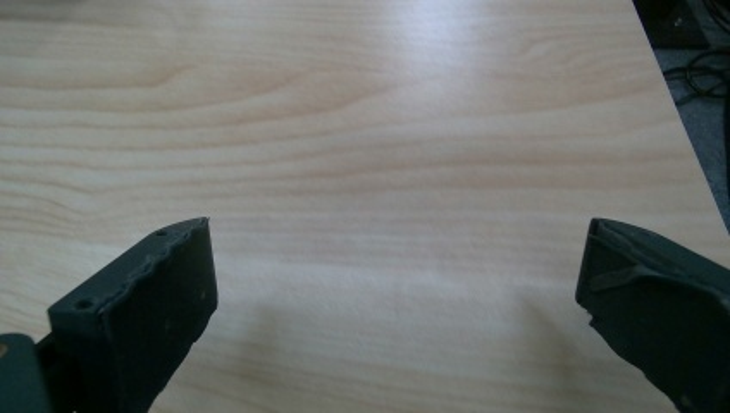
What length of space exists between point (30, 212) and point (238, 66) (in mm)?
94

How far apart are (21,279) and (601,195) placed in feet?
0.617

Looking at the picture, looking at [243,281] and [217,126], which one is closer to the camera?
[243,281]

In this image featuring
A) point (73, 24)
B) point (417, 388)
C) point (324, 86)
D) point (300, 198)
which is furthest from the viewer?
point (73, 24)

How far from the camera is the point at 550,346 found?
0.329 ft

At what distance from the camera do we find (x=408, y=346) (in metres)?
0.102

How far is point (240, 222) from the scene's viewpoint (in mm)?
124

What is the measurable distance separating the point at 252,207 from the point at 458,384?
83mm

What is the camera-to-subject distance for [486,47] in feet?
0.525

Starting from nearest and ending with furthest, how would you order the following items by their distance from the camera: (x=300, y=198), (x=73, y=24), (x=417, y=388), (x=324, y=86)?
1. (x=417, y=388)
2. (x=300, y=198)
3. (x=324, y=86)
4. (x=73, y=24)

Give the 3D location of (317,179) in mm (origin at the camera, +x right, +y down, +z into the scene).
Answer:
(-16, -9, 131)

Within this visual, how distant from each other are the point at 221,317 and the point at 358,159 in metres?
0.068

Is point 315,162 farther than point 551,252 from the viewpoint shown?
Yes

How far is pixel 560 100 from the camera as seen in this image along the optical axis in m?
0.143

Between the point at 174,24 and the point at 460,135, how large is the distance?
14.7 centimetres

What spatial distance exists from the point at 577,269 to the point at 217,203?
0.116m

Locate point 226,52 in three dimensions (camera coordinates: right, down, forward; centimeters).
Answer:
(-6.2, -6.9, 16.6)

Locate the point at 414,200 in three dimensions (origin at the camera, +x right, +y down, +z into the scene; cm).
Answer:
(1.7, -0.2, 12.5)

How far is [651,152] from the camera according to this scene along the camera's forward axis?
13.0 cm

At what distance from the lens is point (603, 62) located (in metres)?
0.152

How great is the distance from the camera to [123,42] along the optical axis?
17.4 centimetres

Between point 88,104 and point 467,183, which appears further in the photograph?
point 88,104

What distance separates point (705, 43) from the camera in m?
1.196
